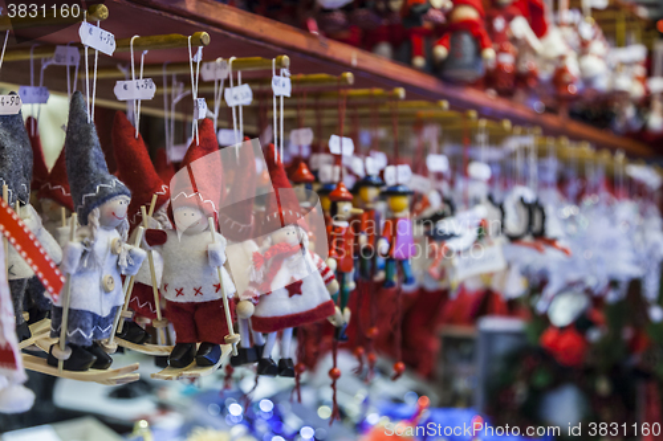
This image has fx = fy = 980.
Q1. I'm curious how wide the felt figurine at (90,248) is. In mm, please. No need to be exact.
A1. 40

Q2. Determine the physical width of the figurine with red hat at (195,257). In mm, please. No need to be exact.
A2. 43

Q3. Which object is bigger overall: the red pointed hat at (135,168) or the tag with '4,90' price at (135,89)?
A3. red pointed hat

